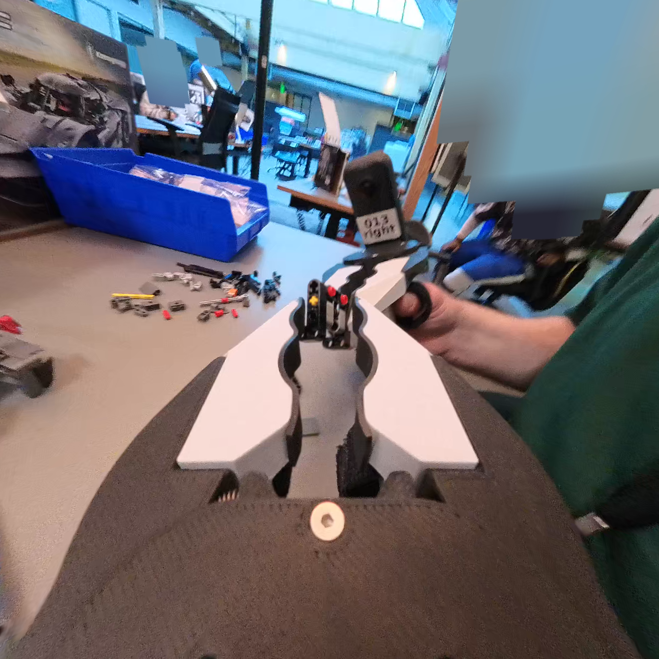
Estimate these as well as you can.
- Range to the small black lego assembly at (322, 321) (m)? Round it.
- About 0.14 m from the camera.
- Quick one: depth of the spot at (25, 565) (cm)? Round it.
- Maybe 14 cm.
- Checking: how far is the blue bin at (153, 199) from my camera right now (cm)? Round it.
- 41 cm or so.
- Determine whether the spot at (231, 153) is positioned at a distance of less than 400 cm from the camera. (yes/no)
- yes
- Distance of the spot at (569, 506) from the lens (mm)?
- It's roughly 174 mm from the lens.
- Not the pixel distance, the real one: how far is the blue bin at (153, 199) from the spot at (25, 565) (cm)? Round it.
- The distance is about 42 cm.
